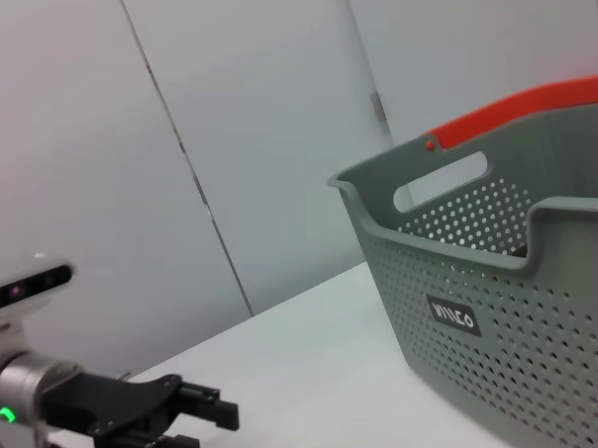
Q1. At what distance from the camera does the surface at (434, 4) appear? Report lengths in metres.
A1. 0.721 metres

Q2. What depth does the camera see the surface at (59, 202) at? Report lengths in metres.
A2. 0.824 metres

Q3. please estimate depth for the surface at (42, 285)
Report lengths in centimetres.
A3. 49.0 centimetres

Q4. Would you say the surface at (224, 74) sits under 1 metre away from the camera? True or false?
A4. true

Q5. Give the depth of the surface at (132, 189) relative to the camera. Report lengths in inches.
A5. 33.2 inches

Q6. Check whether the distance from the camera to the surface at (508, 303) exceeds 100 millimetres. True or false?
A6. true

